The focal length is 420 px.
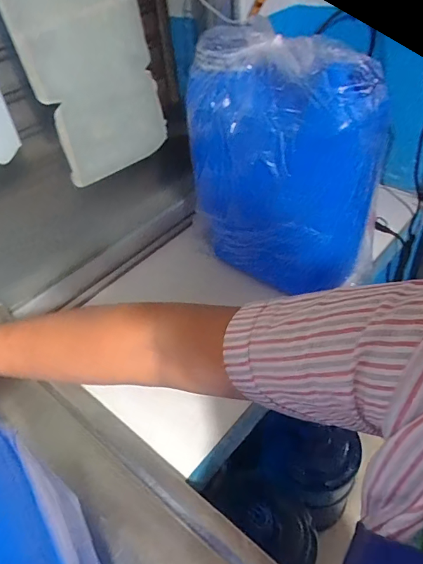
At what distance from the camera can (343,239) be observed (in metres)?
0.706

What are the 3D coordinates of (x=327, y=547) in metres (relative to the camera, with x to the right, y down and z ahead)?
(0.339, 0.776, 1.227)

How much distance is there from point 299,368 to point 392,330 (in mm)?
69

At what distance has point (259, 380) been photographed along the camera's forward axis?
0.997 feet

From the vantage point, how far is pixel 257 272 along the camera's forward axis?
2.675 ft

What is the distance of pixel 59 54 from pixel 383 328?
2.551 ft

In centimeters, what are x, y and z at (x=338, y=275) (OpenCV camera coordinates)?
(23.3, -1.2, 77.2)

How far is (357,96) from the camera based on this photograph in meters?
0.567

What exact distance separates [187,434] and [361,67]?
594mm

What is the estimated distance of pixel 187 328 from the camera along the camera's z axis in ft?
1.201

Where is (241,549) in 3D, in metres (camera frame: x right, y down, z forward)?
(0.036, 0.321, 0.503)

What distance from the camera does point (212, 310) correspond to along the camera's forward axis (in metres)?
0.381

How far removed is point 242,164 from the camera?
2.274ft

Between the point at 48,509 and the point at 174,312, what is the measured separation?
7.39 inches

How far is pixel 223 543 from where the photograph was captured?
0.510 meters

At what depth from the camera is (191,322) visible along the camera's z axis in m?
0.369

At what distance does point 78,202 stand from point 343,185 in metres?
0.602

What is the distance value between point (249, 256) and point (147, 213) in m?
0.336

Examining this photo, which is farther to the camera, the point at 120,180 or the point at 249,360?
the point at 120,180

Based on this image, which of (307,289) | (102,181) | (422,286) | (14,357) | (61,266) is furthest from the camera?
(61,266)

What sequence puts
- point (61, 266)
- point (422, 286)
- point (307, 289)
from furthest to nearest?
1. point (61, 266)
2. point (307, 289)
3. point (422, 286)

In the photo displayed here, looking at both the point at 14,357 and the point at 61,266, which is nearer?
the point at 14,357

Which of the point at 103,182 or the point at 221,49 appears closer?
the point at 221,49
